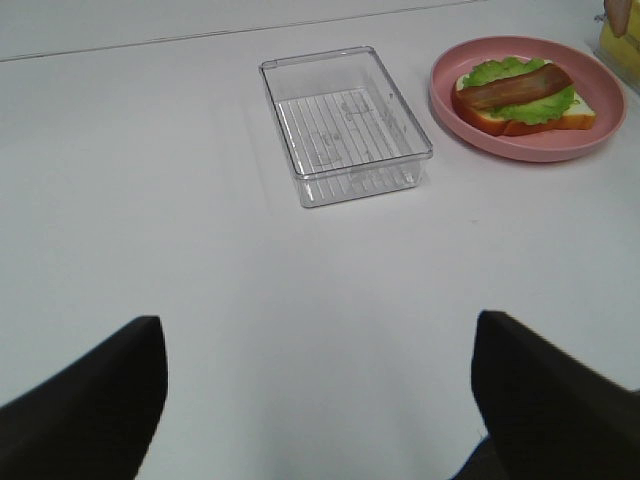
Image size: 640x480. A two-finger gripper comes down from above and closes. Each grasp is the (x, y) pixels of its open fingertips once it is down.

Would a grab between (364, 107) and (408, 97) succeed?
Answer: Yes

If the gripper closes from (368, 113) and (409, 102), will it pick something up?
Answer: Yes

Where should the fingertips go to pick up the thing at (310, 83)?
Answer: [[365, 107], [407, 99]]

